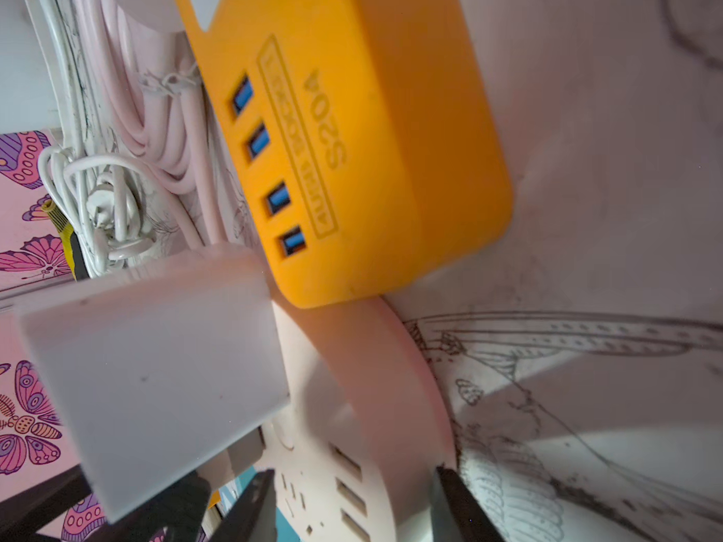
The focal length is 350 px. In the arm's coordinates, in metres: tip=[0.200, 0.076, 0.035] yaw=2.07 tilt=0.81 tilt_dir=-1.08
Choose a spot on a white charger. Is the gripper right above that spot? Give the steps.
White charger: pixel (159, 376)
Where the gripper would land: (354, 492)
Error right in the image ≈ -0.027 m
Error up in the image ≈ 0.038 m
Image right, in the arm's axes = (cos(yaw), sin(yaw)) = (cos(2.07), sin(2.07)) = (-0.479, 0.878)
Image up, in the arm's axes = (-sin(yaw), cos(yaw)) = (-0.878, -0.479)
Move = error right × image right + error up × image up = -0.027 × (-0.479, 0.878) + 0.038 × (-0.878, -0.479) = (-0.020, -0.042) m
New position = tip + move = (0.200, 0.076) + (-0.020, -0.042) = (0.180, 0.034) m
Distance to move = √((-0.020)² + (-0.042)²) = 0.047 m
Lined up (within 0.02 m)? 0.047 ≥ 0.02, so no
